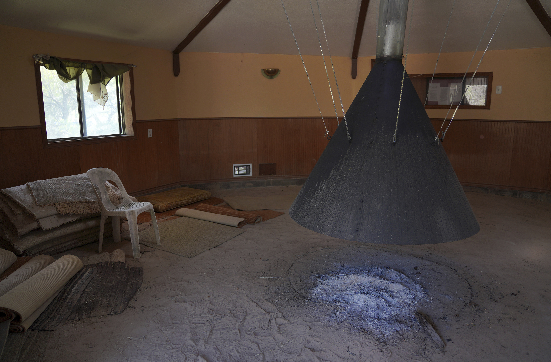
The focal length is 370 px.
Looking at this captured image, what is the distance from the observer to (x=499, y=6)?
4.68 m

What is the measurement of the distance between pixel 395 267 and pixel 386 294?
1.85 ft

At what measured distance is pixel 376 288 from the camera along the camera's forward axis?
9.55 ft

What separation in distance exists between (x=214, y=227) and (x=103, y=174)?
1380 mm

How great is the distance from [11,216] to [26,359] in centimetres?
160

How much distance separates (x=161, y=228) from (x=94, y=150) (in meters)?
1.48

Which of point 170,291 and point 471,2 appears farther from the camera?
point 471,2

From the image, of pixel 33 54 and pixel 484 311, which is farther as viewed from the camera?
pixel 33 54

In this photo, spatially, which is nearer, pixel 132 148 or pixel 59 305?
pixel 59 305

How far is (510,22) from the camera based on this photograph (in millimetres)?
4902

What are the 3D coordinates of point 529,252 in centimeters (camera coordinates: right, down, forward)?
(250, 71, 367)

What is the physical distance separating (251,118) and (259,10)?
5.93ft

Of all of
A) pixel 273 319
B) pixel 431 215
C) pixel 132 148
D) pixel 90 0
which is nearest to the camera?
pixel 431 215

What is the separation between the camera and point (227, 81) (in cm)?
616

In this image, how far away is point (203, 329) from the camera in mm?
2445

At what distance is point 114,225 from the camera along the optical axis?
397 centimetres

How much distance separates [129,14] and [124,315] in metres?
3.53

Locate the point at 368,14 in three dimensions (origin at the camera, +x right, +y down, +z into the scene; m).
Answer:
(1.31, -2.34, 5.22)

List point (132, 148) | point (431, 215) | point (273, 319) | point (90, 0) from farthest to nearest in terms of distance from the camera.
point (132, 148) → point (90, 0) → point (273, 319) → point (431, 215)

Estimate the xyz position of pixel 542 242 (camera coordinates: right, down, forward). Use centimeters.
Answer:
(284, 65, 395)

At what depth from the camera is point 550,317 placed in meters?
2.55

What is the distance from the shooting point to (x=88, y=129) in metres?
4.95

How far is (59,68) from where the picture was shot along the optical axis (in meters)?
4.35
